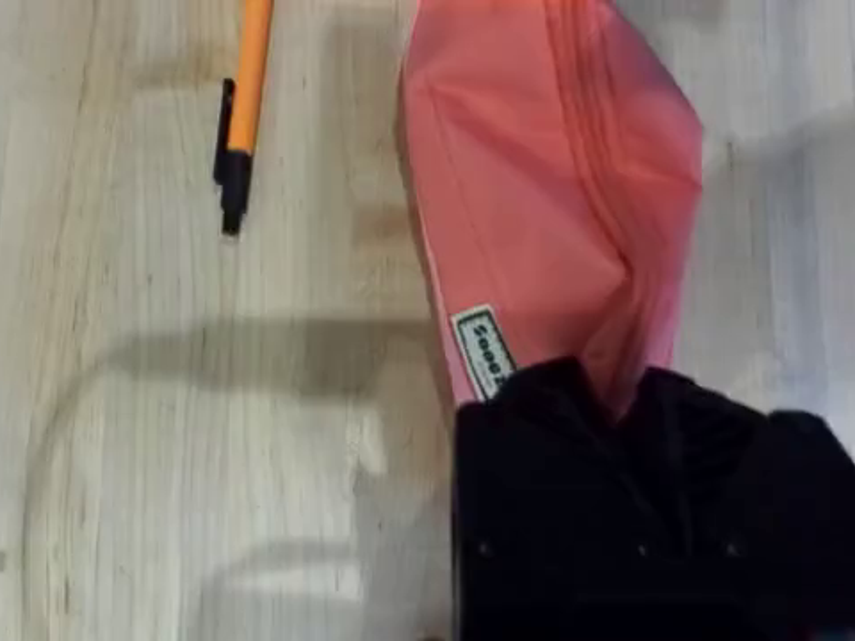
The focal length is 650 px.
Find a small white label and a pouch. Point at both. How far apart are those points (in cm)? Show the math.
Small white label: at (481, 351), depth ≈ 20.7 cm
Pouch: at (549, 196), depth ≈ 20.9 cm
Offset in the image plane ≈ 5.5 cm
Depth offset = 20.9 - 20.7 = 0.2 cm
Distance = sqrt(offset in the image plane^2 + depth offset^2) = sqrt(5.5^2 + 0.2^2) = 5.5 cm
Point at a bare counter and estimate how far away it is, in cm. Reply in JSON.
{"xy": [109, 357], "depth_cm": 25.0}
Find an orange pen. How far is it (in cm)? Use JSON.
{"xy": [248, 89], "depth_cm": 26.0}
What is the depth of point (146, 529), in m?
0.244
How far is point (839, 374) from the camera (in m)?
0.281
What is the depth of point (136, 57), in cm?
26.5
